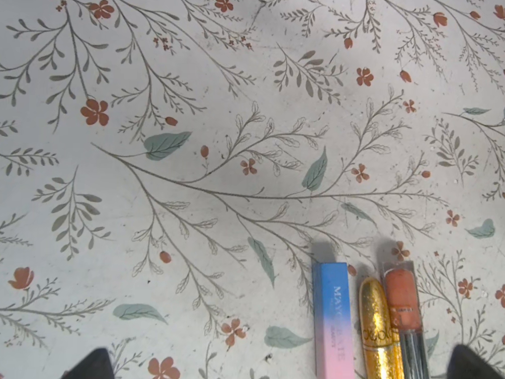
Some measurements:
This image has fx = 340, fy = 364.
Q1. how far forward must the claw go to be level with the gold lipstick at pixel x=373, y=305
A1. About 4.0 inches.

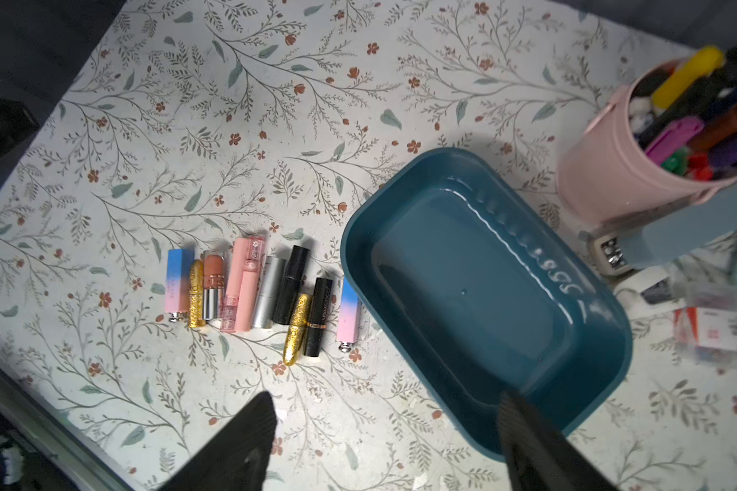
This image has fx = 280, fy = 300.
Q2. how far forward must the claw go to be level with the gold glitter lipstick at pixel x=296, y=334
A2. About 6.8 inches.

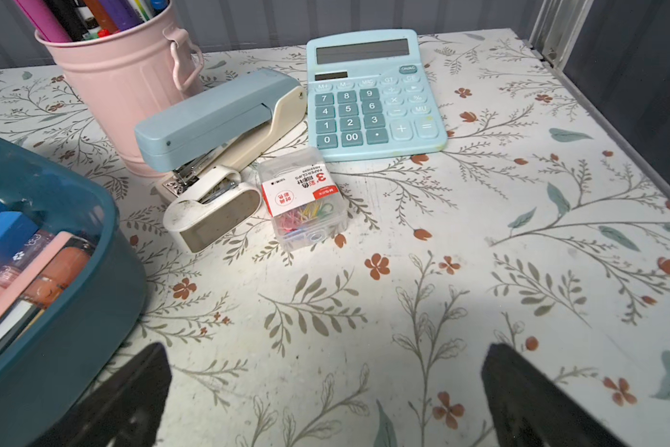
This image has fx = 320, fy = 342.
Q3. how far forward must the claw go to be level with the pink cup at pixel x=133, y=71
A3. About 6.9 inches.

